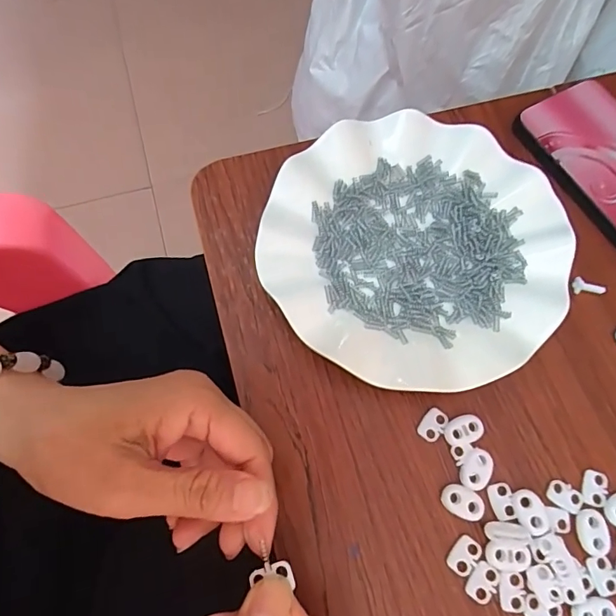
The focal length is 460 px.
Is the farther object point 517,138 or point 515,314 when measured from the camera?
point 517,138

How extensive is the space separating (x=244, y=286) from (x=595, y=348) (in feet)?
0.739

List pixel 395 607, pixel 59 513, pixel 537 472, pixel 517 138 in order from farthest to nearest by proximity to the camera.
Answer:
pixel 517 138 > pixel 59 513 > pixel 537 472 > pixel 395 607

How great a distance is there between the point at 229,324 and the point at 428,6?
0.469m

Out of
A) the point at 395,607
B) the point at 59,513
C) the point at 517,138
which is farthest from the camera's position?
the point at 517,138

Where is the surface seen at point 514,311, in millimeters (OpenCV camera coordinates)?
(124, 2, 276)

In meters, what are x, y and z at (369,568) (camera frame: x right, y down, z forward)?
(0.032, 0.137, 0.241)

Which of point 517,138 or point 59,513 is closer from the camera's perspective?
point 59,513

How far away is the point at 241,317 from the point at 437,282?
0.414 ft

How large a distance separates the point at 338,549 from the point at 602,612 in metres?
0.135

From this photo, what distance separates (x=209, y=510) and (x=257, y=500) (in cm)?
2.0

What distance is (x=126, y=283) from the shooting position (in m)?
0.417

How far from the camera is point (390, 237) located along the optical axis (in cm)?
30.1

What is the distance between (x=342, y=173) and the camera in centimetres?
30.7

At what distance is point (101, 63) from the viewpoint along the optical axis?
4.658ft

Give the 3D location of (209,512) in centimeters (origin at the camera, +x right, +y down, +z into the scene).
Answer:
(-4.1, 8.4, 19.0)

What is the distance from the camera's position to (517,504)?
0.814ft

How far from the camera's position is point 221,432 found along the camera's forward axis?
0.679 feet

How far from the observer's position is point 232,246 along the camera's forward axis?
304 millimetres

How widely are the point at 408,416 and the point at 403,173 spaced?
164 millimetres

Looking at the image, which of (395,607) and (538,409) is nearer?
(395,607)

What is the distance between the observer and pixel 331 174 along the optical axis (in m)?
0.304

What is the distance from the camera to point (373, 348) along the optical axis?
10.48 inches
